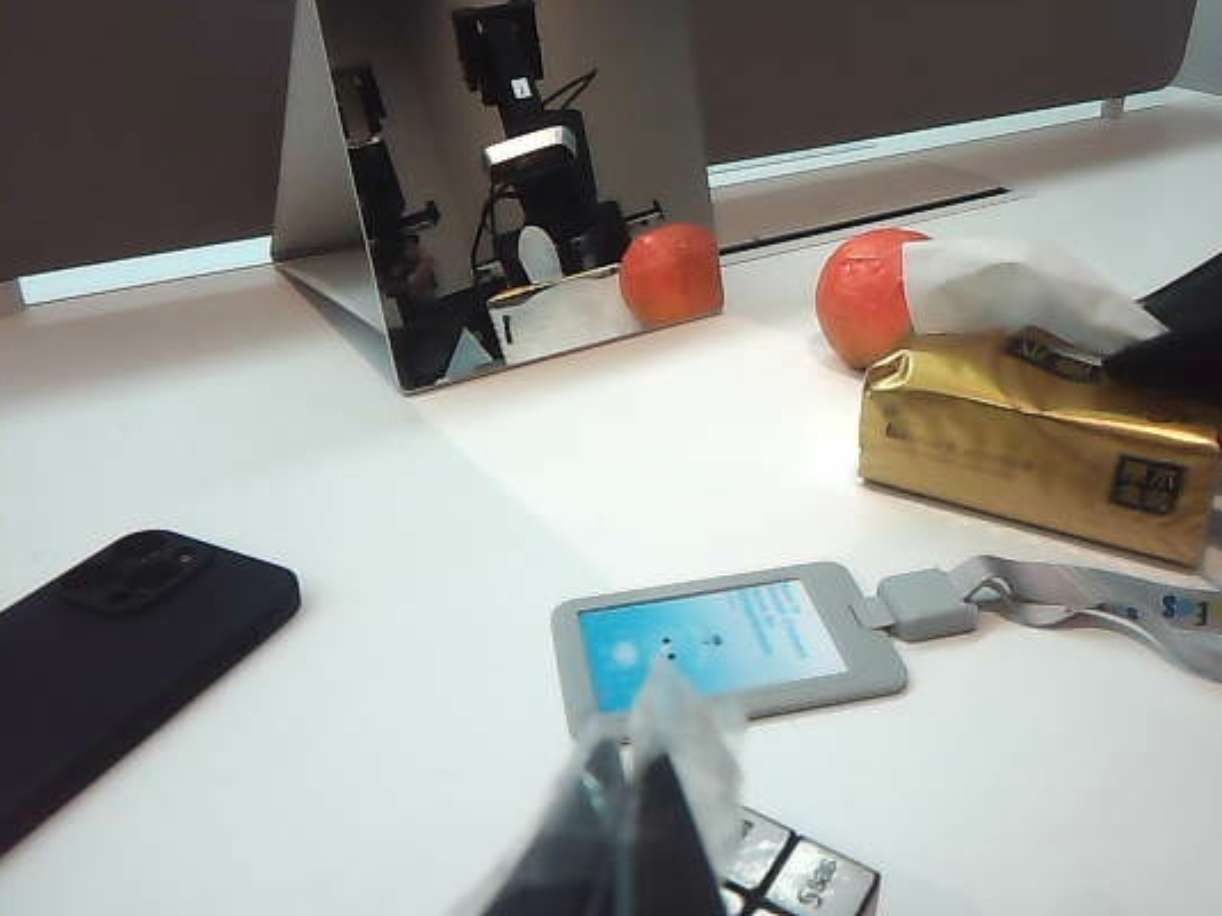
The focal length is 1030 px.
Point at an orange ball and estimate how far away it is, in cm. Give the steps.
Position in the image: (862, 311)
Edge pixels: (853, 365), (877, 228)
Size in the image = sqrt((877 - 853)^2 + (365 - 228)^2) = 139 px
True size: about 7.1 cm
Distance = focal length * true size / size in the image = 1030 * 7.1 / 139 = 52.6 cm
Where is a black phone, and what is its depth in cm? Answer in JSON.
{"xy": [122, 640], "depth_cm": 33.2}
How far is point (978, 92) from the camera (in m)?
0.978
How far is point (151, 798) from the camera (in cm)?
28.9
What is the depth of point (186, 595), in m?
0.352
